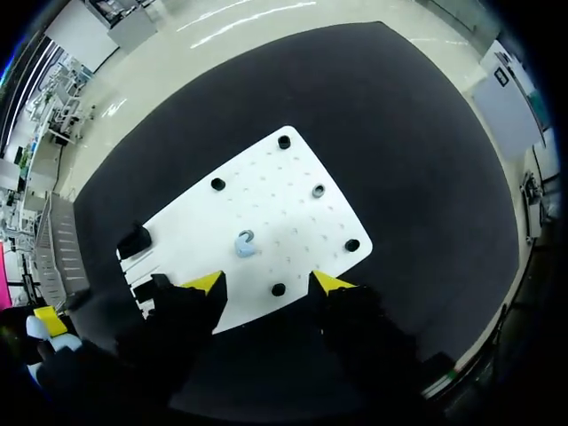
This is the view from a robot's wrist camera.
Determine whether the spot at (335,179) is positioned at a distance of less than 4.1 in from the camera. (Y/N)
N
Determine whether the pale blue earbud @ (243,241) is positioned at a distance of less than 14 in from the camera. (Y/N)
Y
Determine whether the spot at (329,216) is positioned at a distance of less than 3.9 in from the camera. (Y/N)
N
